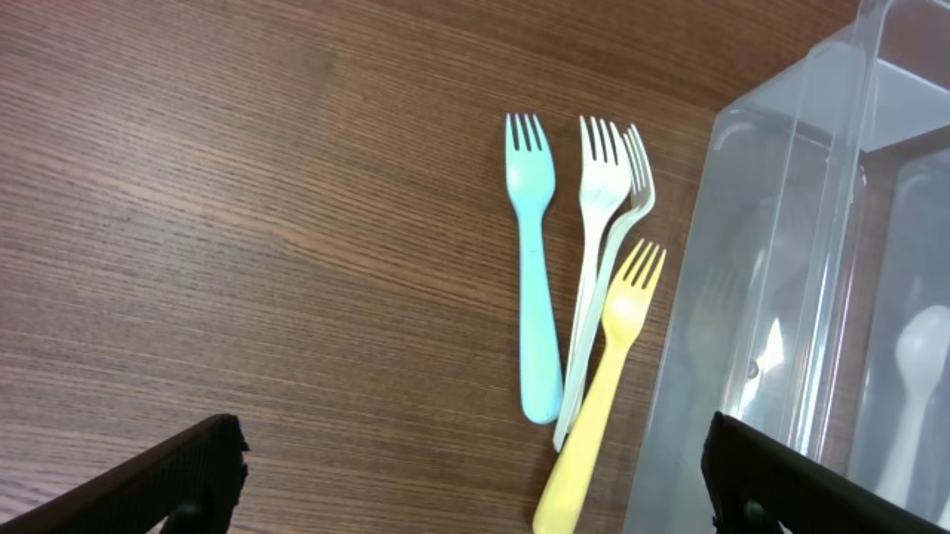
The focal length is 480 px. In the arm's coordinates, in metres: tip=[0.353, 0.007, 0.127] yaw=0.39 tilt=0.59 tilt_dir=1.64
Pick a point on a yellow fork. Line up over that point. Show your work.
Yellow fork: at (634, 281)
Going straight down, the gripper lands at: (413, 366)
Error right in the image ≈ 0.116 m
Error up in the image ≈ 0.044 m
Image right, in the arm's axes = (cos(yaw), sin(yaw)) = (cos(0.39), sin(0.39)) = (0.925, 0.380)
Image up, in the arm's axes = (-sin(yaw), cos(yaw)) = (-0.380, 0.925)
Move = error right × image right + error up × image up = 0.116 × (0.925, 0.380) + 0.044 × (-0.380, 0.925) = (0.091, 0.085) m
New position = tip + move = (0.353, 0.007) + (0.091, 0.085) = (0.444, 0.092) m
Length of the move = √(0.091² + 0.085²) = 0.125 m
Lined up to begin with (within 0.02 m)? 0.125 ≥ 0.02, so no
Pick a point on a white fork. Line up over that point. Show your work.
White fork: at (639, 165)
Going straight down, the gripper lands at: (413, 366)
Error right in the image ≈ 0.114 m
Error up in the image ≈ 0.103 m
Image right, in the arm's axes = (cos(yaw), sin(yaw)) = (cos(0.39), sin(0.39)) = (0.925, 0.380)
Image up, in the arm's axes = (-sin(yaw), cos(yaw)) = (-0.380, 0.925)
Move = error right × image right + error up × image up = 0.114 × (0.925, 0.380) + 0.103 × (-0.380, 0.925) = (0.066, 0.139) m
New position = tip + move = (0.353, 0.007) + (0.066, 0.139) = (0.419, 0.146) m
Length of the move = √(0.066² + 0.139²) = 0.154 m
Lined up to begin with (within 0.02 m)? 0.154 ≥ 0.02, so no
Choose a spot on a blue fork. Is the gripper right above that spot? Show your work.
Blue fork: at (529, 162)
Going straight down, the gripper lands at: (413, 366)
Error right in the image ≈ 0.055 m
Error up in the image ≈ 0.102 m
Image right, in the arm's axes = (cos(yaw), sin(yaw)) = (cos(0.39), sin(0.39)) = (0.925, 0.380)
Image up, in the arm's axes = (-sin(yaw), cos(yaw)) = (-0.380, 0.925)
Move = error right × image right + error up × image up = 0.055 × (0.925, 0.380) + 0.102 × (-0.380, 0.925) = (0.012, 0.115) m
New position = tip + move = (0.353, 0.007) + (0.012, 0.115) = (0.365, 0.122) m
Length of the move = √(0.012² + 0.115²) = 0.116 m
Lined up (within 0.02 m)? 0.116 ≥ 0.02, so no
